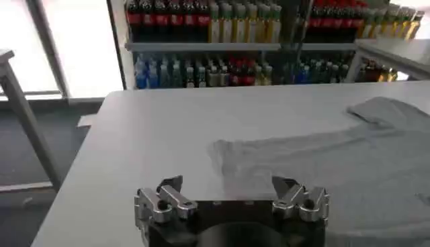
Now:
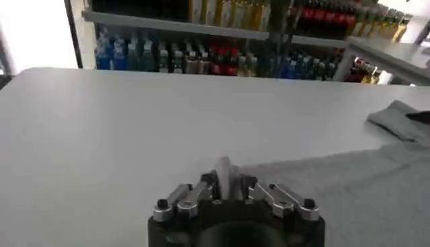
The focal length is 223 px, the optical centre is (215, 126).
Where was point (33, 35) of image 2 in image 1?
[84, 65]
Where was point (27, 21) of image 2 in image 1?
[80, 54]
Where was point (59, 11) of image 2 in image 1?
[103, 43]
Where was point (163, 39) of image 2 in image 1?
[189, 58]
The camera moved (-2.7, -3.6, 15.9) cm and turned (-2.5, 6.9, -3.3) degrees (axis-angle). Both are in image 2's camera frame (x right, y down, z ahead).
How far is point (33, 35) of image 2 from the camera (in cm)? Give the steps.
Match in image 1: (84, 65)
Lens distortion: small
With the camera's turn undone = (84, 65) rotated by (2.5, -6.9, 3.3) degrees = (47, 40)
Parallax in x = 47 - 33 = 14 px
Pixels from centre = 47 - 215 = -168 px
Depth = (focal length * move right - pixels from centre * move ahead) / parallax = (223 * (-2.7) - (-168) * 15.9) / 14 = (-602.1 - (-2671.2)) / 14 = 2069.1 / 14 = 147.8 cm
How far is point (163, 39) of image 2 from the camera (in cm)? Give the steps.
Match in image 1: (189, 58)
Lens distortion: small
With the camera's turn undone = (189, 58) rotated by (2.5, -6.9, 3.3) degrees = (165, 43)
Parallax in y = 43 - 39 = 4 px, too small to triangulate
Depth ~ 110.2 cm
